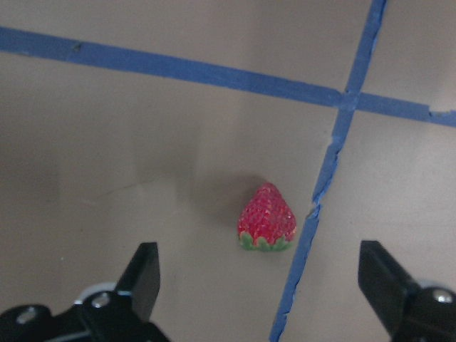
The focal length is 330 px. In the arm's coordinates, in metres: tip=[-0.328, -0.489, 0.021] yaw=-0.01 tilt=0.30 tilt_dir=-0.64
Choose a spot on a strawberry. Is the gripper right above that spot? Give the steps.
Strawberry: pixel (266, 224)
Where the gripper would land: (252, 239)
Error right in the picture ≈ 0.007 m
Error up in the picture ≈ 0.007 m
Picture right, in the arm's axes = (cos(yaw), sin(yaw)) = (cos(-0.01), sin(-0.01)) = (1.000, -0.010)
Picture up, in the arm's axes = (-sin(yaw), cos(yaw)) = (0.010, 1.000)
Move = error right · picture right + error up · picture up = 0.007 · (1.000, -0.010) + 0.007 · (0.010, 1.000) = (0.007, 0.007) m
Target = tip + move = (-0.328, -0.489) + (0.007, 0.007) = (-0.321, -0.482) m
Distance to move = √(0.007² + 0.007²) = 0.010 m
Lined up (within 0.02 m)? 0.010 < 0.02, so yes
